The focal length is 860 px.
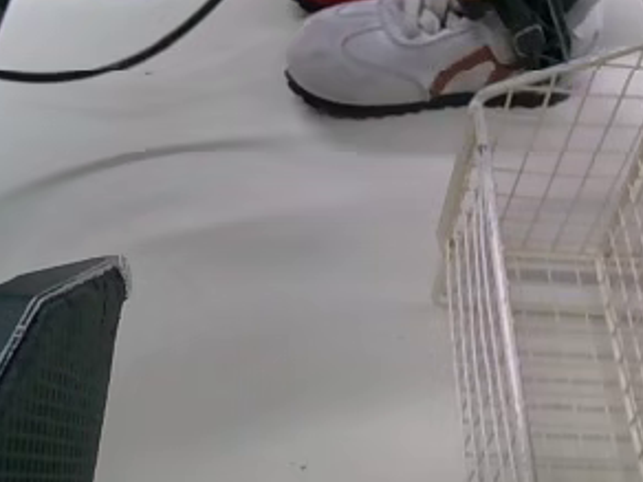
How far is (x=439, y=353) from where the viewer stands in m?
0.317

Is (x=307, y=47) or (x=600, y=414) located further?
(x=307, y=47)

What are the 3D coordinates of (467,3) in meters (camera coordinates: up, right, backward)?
(0.106, 0.065, -0.382)

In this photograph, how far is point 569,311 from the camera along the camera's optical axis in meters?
0.329

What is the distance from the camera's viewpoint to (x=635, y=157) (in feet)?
1.105

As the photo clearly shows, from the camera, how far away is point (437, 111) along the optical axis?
1.342ft

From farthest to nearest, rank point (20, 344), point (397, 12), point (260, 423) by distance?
point (397, 12)
point (260, 423)
point (20, 344)

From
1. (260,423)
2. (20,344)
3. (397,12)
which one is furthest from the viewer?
(397,12)

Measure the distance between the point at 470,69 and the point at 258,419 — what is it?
0.201 meters

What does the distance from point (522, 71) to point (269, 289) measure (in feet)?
0.543

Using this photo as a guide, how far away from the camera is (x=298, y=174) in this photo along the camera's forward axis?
38.0 centimetres

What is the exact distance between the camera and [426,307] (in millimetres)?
331

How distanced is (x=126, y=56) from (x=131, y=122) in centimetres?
5.1

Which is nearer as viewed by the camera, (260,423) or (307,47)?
(260,423)

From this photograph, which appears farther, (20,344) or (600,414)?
(600,414)

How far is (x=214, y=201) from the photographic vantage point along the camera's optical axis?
36.9 centimetres

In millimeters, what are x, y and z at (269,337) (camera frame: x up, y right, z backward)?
(-37, -19, -321)

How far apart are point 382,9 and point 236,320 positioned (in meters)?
0.179

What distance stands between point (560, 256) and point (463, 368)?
0.070 m

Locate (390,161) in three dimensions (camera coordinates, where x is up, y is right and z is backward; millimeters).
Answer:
(35, 31, -385)

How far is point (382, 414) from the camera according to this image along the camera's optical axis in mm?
300

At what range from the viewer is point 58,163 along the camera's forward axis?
1.256 feet

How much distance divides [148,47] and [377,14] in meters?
0.116
